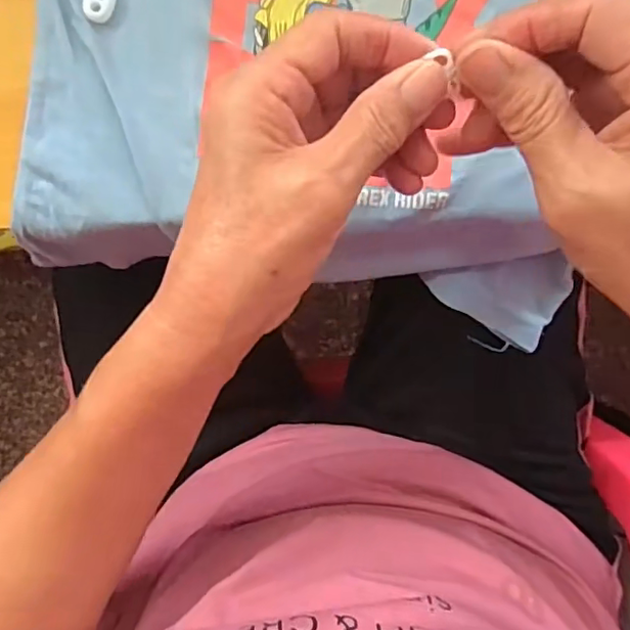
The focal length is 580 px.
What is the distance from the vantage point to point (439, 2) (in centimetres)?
29.8

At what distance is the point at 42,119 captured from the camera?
11.44 inches

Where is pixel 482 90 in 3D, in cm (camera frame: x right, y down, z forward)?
(5.7, -7.9, 20.0)

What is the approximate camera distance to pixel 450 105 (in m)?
0.217

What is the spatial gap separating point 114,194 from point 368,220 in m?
0.135

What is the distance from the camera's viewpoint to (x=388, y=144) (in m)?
0.201

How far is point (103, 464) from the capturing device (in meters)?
0.223

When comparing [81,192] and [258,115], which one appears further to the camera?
[81,192]

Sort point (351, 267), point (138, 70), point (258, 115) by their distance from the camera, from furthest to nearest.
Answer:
point (351, 267) → point (138, 70) → point (258, 115)

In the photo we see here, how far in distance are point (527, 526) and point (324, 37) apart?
1.015ft

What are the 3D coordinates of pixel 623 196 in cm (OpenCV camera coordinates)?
(9.7, -3.8, 18.6)

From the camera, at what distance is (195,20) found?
0.962 feet

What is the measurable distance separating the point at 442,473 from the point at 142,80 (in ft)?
0.950

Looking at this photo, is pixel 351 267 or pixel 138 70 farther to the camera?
pixel 351 267

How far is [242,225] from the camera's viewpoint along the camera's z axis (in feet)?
0.626

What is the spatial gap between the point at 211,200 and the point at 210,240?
1.4 centimetres

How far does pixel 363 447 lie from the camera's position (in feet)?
1.234

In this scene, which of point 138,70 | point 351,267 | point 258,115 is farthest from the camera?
point 351,267

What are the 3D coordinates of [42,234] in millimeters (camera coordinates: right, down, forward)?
(-146, -44, 299)

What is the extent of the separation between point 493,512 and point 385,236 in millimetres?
183

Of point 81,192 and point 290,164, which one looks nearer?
point 290,164

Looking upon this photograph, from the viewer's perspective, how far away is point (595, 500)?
1.421ft

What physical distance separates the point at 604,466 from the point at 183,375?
348mm
